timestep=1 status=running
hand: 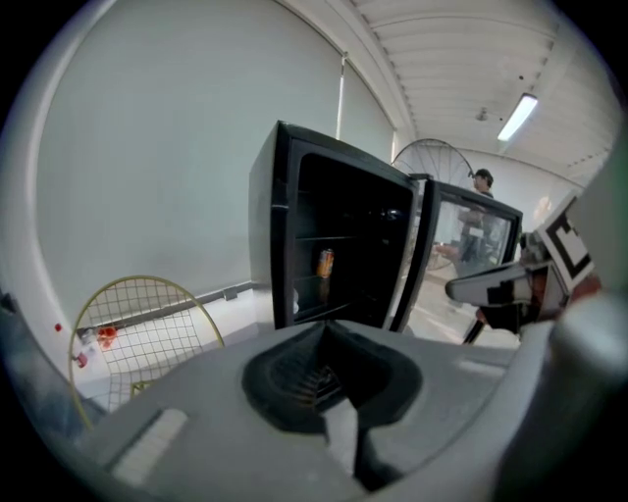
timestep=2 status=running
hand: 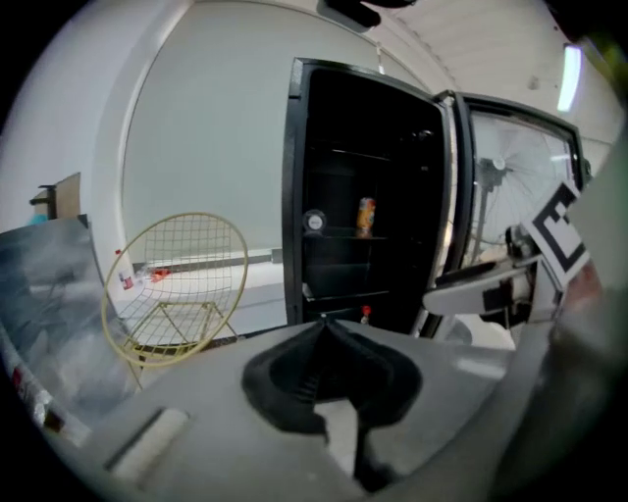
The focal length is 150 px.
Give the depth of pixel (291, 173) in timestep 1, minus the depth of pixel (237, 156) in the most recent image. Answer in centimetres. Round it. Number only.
-48
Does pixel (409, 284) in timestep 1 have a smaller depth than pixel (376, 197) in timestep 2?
yes
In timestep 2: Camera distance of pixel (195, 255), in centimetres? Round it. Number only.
70
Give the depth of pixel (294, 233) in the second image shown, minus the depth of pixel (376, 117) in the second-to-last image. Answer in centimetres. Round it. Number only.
-126
